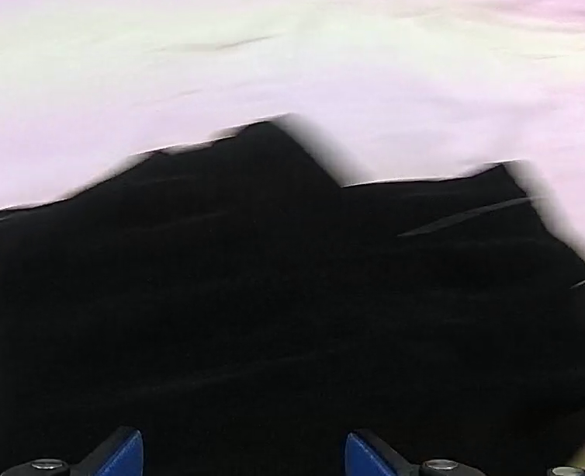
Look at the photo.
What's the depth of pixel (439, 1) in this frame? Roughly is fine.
Approximately 72cm.

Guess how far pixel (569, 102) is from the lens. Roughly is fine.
Roughly 58cm from the viewpoint.

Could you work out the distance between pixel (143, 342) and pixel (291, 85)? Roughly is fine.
They're about 31cm apart.

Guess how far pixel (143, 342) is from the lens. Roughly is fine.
That's 27cm.

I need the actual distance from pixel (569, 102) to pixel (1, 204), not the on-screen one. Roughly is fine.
Around 56cm.

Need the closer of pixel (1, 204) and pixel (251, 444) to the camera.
Pixel (251, 444), by the look of it.

